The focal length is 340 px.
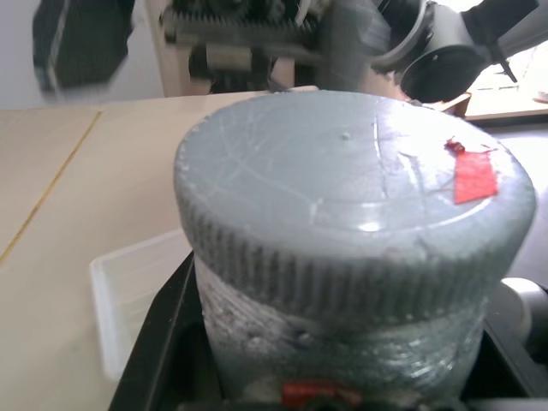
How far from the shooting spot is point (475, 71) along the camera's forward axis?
246mm

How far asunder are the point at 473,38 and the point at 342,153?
0.859ft

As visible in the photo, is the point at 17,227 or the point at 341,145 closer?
the point at 341,145

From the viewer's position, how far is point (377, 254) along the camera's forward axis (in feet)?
0.15

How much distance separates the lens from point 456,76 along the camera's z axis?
249 mm

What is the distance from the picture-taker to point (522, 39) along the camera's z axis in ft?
0.81

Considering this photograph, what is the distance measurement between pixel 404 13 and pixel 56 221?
1.137 feet

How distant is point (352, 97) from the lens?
6.9 cm

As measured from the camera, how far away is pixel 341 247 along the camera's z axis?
47mm

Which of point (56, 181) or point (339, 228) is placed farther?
point (56, 181)

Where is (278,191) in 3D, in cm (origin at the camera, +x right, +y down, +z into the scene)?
(0.1, -0.2, 5.4)

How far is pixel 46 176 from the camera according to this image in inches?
15.40

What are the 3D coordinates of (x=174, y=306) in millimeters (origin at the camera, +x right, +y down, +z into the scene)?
(-19, 19, 64)

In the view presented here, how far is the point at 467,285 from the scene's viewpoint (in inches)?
1.92

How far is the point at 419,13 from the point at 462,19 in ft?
0.16

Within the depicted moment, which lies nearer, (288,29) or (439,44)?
(288,29)

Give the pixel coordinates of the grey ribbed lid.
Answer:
(351, 197)

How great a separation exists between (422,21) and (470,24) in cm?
4.8
